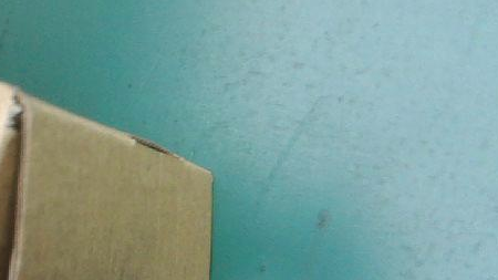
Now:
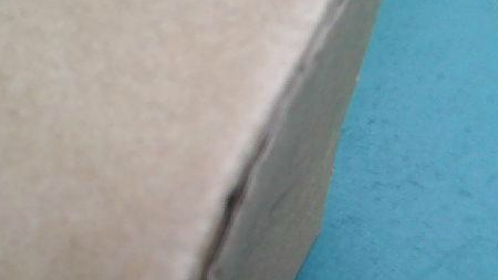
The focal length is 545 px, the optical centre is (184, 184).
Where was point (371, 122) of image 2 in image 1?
[204, 34]
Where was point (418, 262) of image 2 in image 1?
[282, 138]
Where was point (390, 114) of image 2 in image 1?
[217, 20]
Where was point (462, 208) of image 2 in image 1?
[300, 79]
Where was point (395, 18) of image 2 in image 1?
out of view
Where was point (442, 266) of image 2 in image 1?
[301, 133]
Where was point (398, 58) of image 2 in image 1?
out of view
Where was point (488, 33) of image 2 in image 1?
out of view
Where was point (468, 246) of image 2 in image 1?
[316, 108]
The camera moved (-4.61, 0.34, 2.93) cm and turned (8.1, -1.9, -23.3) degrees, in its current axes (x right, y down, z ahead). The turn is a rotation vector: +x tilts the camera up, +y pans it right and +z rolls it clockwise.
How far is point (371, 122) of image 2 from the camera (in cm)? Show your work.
Match in image 1: (204, 34)
Lens distortion: small
Corrected for the turn = (204, 34) rotated by (-8.1, 1.9, 23.3) degrees = (262, 135)
Disparity in x = 262 - 371 = -109 px
Pixels from centre = 262 - 184 = 78 px
Depth = (focal length × move right - pixels from centre × move ahead) / disparity = (545 × (-4.61) - 78 × 2.93) / (-109) = (-2512.45 - 228.54) / (-109) = -2740.99 / (-109) = 25.1 cm
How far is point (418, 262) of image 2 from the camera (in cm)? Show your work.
Match in image 1: (282, 138)
Lens distortion: small
Corrected for the turn = (282, 138) rotated by (-8.1, 1.9, 23.3) degrees = (295, 260)
Disparity in x = 295 - 418 = -123 px
Pixels from centre = 295 - 184 = 111 px
Depth = (focal length × move right - pixels from centre × move ahead) / disparity = (545 × (-4.61) - 111 × 2.93) / (-123) = (-2512.45 - 325.23) / (-123) = -2837.68 / (-123) = 23.1 cm
